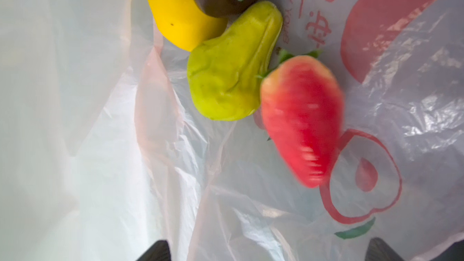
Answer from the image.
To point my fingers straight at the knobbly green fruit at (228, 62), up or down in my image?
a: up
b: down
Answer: a: up
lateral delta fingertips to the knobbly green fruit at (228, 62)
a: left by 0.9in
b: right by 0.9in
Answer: a: left by 0.9in
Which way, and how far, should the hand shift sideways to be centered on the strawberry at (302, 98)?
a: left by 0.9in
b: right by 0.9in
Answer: b: right by 0.9in
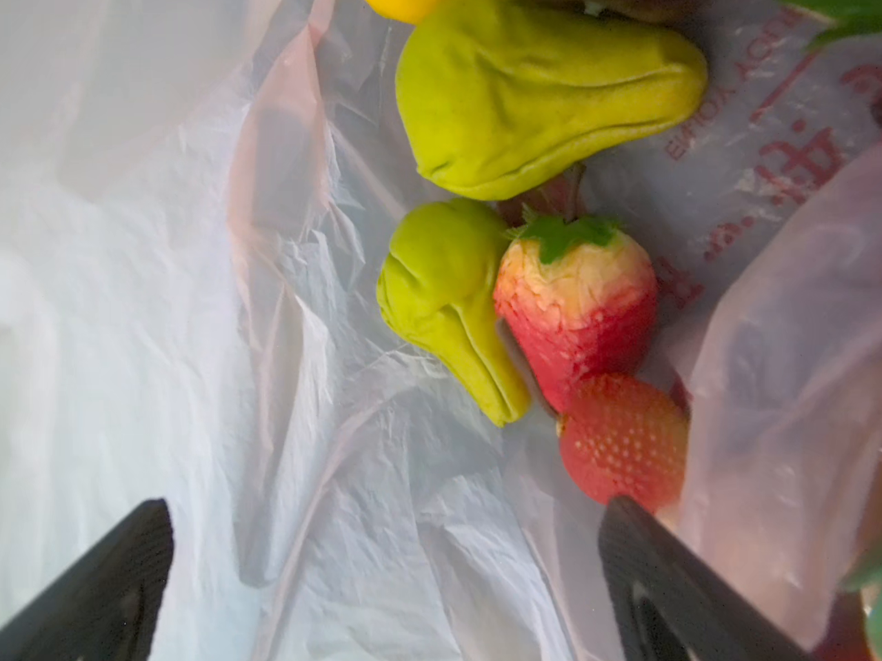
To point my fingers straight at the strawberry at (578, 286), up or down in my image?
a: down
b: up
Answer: b: up
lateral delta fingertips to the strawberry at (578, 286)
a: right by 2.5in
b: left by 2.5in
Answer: a: right by 2.5in
